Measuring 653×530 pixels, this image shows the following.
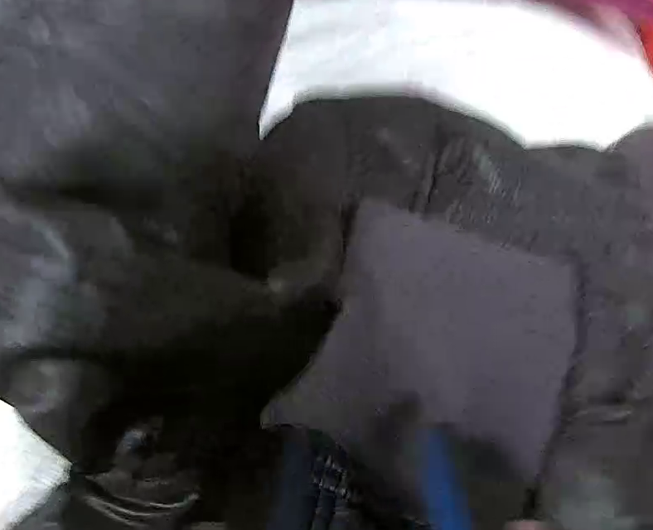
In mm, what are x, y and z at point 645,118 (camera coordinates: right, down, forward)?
(188, -92, 254)

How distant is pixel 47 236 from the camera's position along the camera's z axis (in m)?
0.081

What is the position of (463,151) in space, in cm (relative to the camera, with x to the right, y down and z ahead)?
(5.5, -4.7, 20.0)

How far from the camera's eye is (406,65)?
0.239 metres

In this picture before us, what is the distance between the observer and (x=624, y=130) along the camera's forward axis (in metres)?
0.249

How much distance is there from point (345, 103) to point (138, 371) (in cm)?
13.9

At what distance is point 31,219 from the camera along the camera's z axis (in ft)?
0.269

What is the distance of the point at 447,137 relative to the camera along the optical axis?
0.663 ft

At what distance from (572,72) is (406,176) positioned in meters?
0.146

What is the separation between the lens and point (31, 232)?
0.082m

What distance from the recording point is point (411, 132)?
0.198 metres

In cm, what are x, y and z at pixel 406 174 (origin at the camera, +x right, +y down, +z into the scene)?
(2.9, -3.4, 18.7)

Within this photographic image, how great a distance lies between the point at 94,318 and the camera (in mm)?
85

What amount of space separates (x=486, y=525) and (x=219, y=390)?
62 millimetres

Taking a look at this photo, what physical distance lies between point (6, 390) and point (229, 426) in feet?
0.165

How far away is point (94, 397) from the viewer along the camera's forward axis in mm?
87

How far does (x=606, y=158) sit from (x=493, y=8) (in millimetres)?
105
